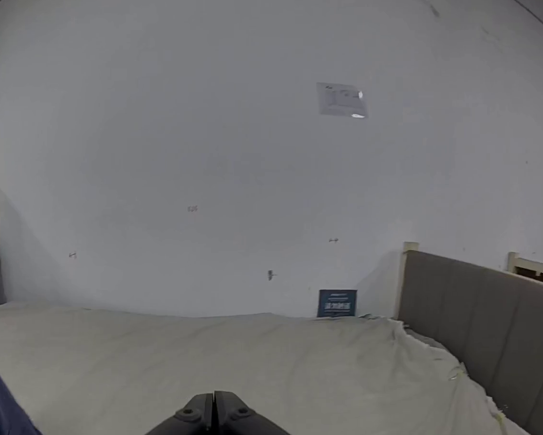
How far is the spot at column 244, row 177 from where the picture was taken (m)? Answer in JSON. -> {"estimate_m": 1.164}
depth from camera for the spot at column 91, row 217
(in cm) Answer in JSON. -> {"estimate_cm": 111.9}
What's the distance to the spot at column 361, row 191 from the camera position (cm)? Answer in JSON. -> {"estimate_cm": 119.0}
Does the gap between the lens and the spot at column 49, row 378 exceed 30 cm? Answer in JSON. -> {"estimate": true}
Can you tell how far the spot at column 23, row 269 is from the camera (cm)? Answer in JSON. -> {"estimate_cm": 108.3}
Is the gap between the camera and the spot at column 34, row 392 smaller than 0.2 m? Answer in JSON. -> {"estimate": false}
